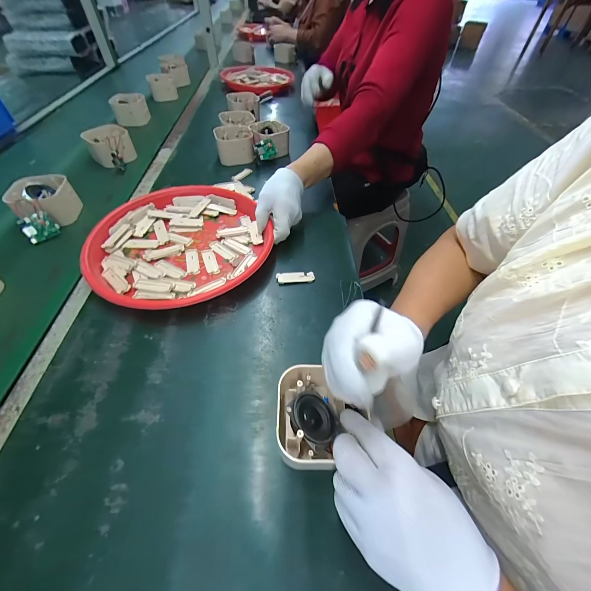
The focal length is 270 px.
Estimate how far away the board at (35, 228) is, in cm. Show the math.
Endpoints: (23, 235), (54, 221)
True size ~ 5.9 cm
Size in pixels = sqrt((54 - 23)**2 + (235 - 221)**2) = 34 px
Distance = focal length * true size / size in pixels = 270 * 5.9 / 34 = 46.9 cm
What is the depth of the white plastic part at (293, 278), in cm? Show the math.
Endpoints: (276, 279), (314, 276)
True size ~ 6.2 cm
Size in pixels = sqrt((314 - 276)**2 + (279 - 276)**2) = 38 px
Distance = focal length * true size / size in pixels = 270 * 6.2 / 38 = 44.1 cm
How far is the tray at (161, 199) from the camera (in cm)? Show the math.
Endpoints: (82, 277), (272, 222)
True size ~ 33.8 cm
Size in pixels = sqrt((272 - 82)**2 + (277 - 222)**2) = 198 px
Distance = focal length * true size / size in pixels = 270 * 33.8 / 198 = 46.1 cm
